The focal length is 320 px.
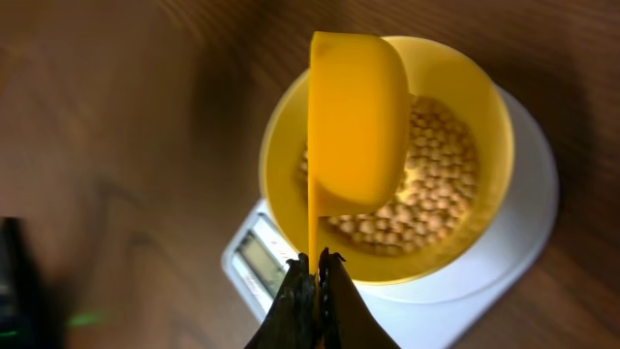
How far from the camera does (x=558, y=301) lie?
0.168 metres

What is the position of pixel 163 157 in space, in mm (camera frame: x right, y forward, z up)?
(-160, 350, 17)

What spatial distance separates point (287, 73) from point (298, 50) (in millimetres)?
23

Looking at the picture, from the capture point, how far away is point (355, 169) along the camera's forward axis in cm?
9.4

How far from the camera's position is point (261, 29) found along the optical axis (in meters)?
0.319

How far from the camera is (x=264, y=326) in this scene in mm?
65

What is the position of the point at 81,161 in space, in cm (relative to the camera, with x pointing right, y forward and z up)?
(-31.1, 43.0, 1.6)

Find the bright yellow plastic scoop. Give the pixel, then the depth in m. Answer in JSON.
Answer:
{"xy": [356, 120], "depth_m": 0.094}

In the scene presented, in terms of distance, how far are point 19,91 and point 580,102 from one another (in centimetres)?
82.0

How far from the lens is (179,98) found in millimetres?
358

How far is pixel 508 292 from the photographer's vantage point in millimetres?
179

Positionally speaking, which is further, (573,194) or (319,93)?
(573,194)

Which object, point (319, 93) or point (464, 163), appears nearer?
point (319, 93)

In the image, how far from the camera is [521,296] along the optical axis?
6.93 inches

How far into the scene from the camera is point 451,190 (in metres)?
0.150

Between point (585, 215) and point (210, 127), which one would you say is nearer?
point (585, 215)

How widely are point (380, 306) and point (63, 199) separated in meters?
0.456

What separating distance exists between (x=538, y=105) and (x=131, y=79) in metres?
0.446
